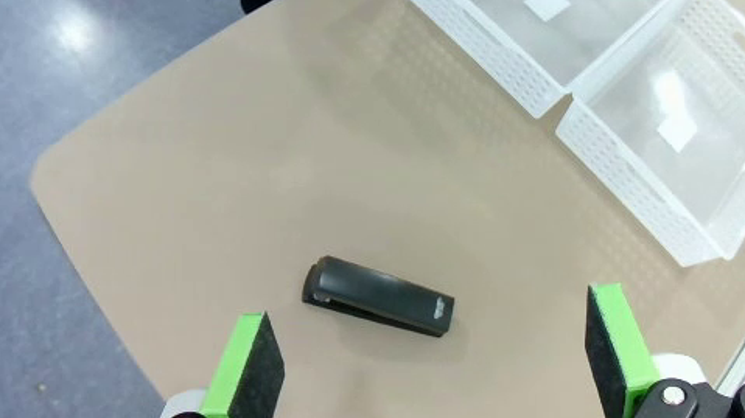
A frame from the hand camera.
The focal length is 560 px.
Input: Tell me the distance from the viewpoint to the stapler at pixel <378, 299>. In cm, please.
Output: 41.2 centimeters.
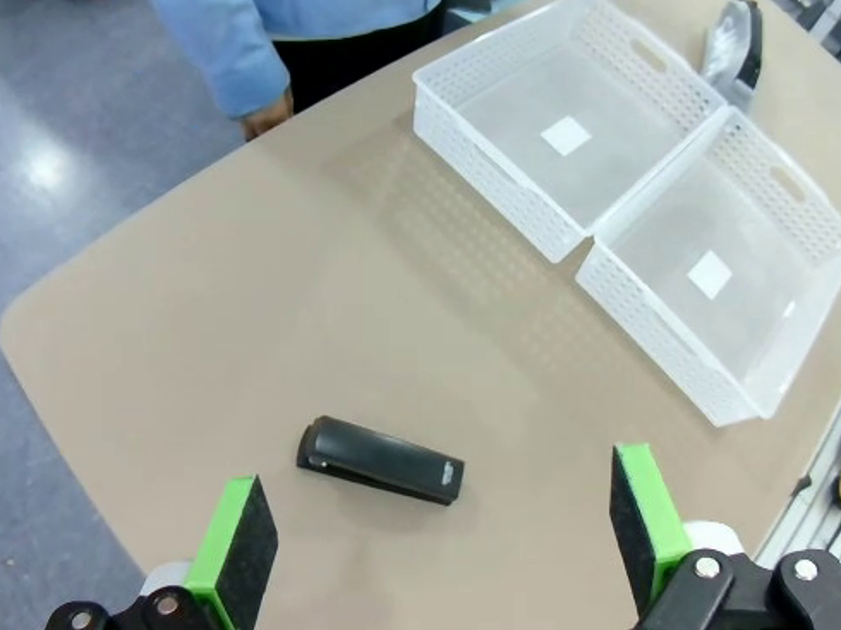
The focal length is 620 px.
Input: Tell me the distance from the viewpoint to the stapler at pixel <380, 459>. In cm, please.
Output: 41.4 centimeters.
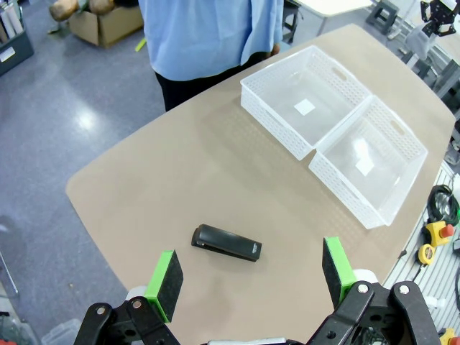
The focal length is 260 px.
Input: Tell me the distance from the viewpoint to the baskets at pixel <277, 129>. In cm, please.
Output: 54.4 centimeters.
